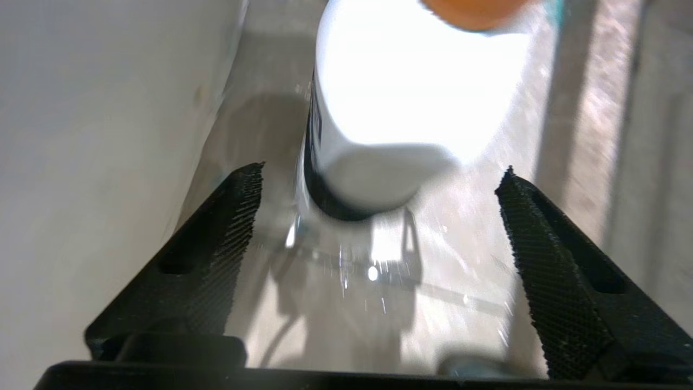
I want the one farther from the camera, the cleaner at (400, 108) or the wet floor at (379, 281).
Farther: the wet floor
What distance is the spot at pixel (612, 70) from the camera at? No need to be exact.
Somewhere near 327 mm.
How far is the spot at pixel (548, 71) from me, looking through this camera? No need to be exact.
It's 379 mm away.
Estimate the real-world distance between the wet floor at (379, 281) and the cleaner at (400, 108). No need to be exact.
Just about 251 mm.
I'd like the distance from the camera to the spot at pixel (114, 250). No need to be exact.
That's 221 mm.
